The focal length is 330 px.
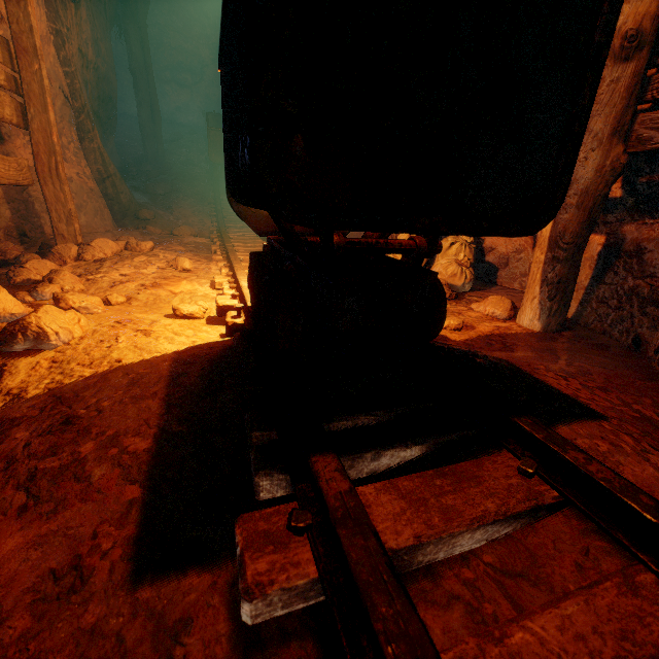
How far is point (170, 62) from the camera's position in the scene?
12.0 metres

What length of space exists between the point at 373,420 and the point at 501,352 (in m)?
1.51

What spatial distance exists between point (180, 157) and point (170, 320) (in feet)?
33.1

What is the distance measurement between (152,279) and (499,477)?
10.6 ft

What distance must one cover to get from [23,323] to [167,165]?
8942 millimetres

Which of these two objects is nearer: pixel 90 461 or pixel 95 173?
pixel 90 461

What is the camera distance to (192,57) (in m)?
11.9

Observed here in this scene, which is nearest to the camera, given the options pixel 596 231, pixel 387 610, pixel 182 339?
pixel 387 610

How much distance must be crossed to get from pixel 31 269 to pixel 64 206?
1.02 m

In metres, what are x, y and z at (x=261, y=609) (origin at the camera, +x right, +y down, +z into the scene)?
(-0.14, 0.57, 0.68)

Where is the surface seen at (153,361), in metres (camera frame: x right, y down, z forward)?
(-0.89, 0.16, 1.67)

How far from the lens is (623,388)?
172 cm

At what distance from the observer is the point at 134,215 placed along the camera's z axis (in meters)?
6.56

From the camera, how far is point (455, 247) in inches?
165

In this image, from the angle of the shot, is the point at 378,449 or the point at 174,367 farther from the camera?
the point at 174,367

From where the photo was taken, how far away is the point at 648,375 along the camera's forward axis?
6.17ft

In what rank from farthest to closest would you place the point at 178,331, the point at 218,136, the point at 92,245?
the point at 218,136, the point at 92,245, the point at 178,331

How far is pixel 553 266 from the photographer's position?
2.54 m

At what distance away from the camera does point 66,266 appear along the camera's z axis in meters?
3.22

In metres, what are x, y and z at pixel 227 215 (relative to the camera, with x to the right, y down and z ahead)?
(-2.38, -2.64, 7.65)

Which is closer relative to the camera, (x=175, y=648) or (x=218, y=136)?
(x=175, y=648)

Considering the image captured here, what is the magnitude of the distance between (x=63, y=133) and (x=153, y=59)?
1009 centimetres

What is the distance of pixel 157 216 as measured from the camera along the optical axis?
22.4ft
